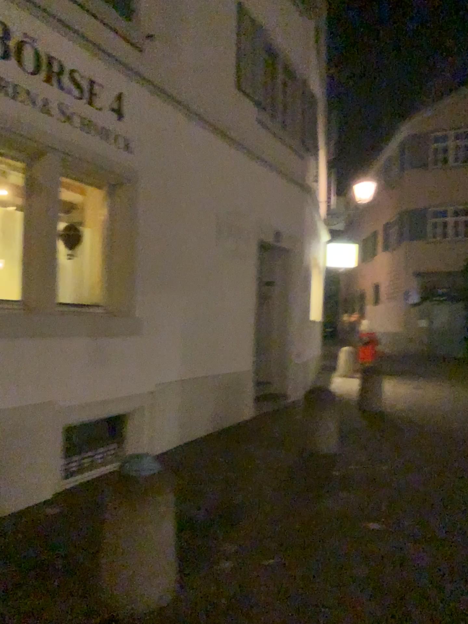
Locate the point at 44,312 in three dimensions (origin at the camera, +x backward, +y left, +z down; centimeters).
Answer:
(-405, 147, 5)

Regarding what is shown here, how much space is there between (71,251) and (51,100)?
4.10 feet

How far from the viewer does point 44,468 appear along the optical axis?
388 cm

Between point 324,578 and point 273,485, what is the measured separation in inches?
57.7

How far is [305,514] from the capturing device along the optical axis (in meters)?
3.81

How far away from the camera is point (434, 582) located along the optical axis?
297 centimetres

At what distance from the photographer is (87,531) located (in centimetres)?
338

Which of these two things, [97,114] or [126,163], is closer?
[97,114]

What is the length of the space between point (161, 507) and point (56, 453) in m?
1.70

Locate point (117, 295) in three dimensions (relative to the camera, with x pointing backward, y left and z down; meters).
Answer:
(-4.74, 1.05, -0.09)

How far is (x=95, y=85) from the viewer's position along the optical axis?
4.29 m

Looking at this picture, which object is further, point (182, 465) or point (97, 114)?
point (182, 465)

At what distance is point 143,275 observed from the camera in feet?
16.0

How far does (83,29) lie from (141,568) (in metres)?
3.89

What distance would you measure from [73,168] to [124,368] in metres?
1.78

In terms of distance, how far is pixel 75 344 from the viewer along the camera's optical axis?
13.6ft

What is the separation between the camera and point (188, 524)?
11.8ft

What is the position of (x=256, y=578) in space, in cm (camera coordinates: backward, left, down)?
(-291, -13, 152)

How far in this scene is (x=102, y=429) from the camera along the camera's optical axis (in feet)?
15.1

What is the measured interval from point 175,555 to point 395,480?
256 centimetres
